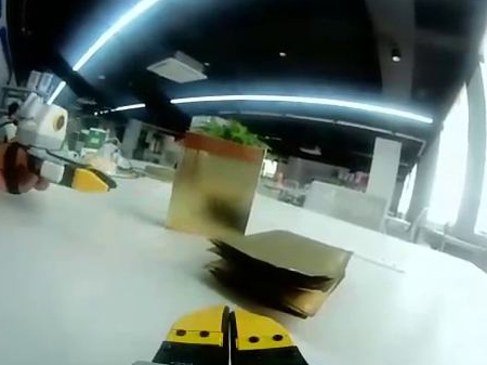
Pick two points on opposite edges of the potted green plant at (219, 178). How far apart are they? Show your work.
Real span ≈ 12.3 cm
Edges: (178, 168), (255, 187)
Span in the image = √((255 − 178)² + (187 − 168)²) = 79 px
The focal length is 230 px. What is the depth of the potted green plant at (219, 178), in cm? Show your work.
Depth = focal length × real span ÷ span in the image = 230 × 12.3 ÷ 79 = 35.8 cm
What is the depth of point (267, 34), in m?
2.562
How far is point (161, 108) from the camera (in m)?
5.262
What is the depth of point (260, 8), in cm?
206.6
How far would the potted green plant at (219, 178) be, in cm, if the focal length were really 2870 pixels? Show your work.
Depth = focal length × real span ÷ span in the image = 2870 × 12.3 ÷ 79 = 446.8 cm
